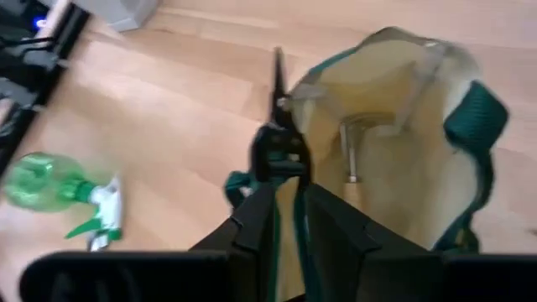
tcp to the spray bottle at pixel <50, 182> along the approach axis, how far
9.8 inches
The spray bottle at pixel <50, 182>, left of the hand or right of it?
left
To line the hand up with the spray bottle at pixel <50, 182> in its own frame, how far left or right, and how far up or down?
left: 12.6 inches; down: 4.8 inches
